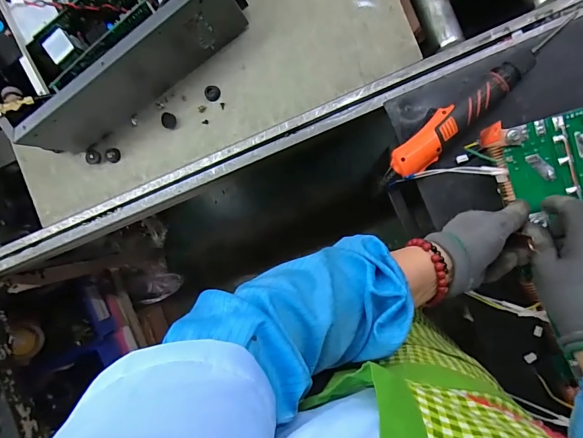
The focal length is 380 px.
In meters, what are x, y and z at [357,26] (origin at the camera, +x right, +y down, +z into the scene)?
(0.102, -0.296, 0.587)

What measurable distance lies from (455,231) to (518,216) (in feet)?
0.25

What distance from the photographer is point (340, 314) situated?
0.31m

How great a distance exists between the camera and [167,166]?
0.65 meters

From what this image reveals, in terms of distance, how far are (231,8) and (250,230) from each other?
97.4 cm

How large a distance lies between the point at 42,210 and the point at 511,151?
2.444 feet

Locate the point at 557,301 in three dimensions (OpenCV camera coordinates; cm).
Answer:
(25.6, 7.9, 36.8)

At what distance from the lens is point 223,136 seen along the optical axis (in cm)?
62.8

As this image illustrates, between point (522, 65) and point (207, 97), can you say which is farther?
point (207, 97)

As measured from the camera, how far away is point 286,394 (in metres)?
0.26

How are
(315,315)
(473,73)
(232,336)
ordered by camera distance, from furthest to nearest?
(473,73) → (315,315) → (232,336)

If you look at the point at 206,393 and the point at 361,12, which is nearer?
the point at 206,393

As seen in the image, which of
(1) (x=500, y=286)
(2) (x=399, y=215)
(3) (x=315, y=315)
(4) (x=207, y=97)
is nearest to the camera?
(3) (x=315, y=315)

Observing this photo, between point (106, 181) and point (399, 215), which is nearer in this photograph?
point (106, 181)

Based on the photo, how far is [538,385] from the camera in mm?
528

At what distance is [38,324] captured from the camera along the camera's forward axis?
1123 millimetres

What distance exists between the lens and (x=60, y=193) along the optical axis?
698 millimetres

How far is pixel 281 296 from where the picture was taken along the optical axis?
0.938 feet

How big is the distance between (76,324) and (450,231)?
1121 mm

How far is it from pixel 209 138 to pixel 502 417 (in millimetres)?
547

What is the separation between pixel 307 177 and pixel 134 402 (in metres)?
1.14

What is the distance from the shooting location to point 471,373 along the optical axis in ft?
1.19

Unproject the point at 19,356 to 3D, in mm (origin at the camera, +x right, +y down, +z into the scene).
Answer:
(-762, 384, 1069)
